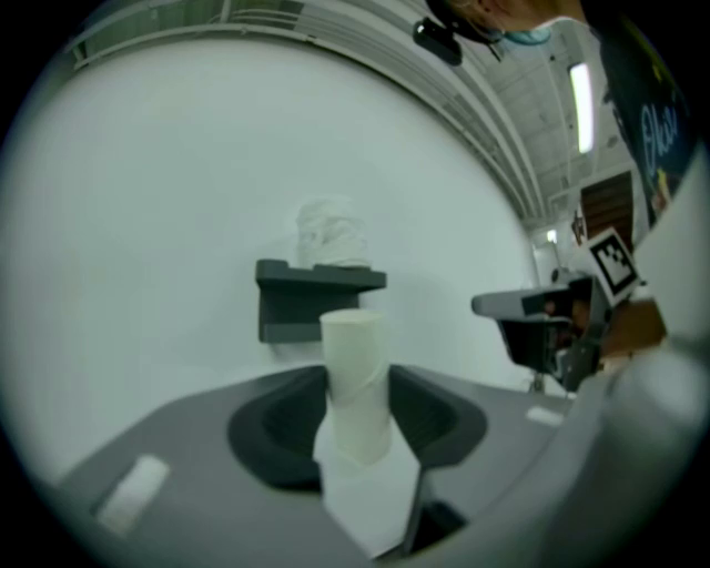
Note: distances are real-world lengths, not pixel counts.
Q: Measure how far the point at (425, 396) and the point at (232, 274) are from each other.
A: Around 0.267 meters.
Q: In this image, which is closer: the point at (425, 396) or the point at (384, 194)?
A: the point at (425, 396)
Q: How far away from the viewer does the point at (211, 312) sit?
A: Depth: 0.189 meters.
Q: what depth is the point at (399, 336) at
A: Close to 0.337 meters.
Q: Distance of the point at (211, 312) relative to the point at (312, 314)?
A: roughly 0.149 meters
Q: Give me the range from the camera to the point at (232, 274).
A: I'd say 0.212 meters.
Q: Work out how far the point at (509, 232) is from the camera's viewpoint.
A: Roughly 1.187 meters from the viewpoint.
Q: Checking: how far is the point at (312, 314) from my camera right now?
A: 0.254 meters from the camera.
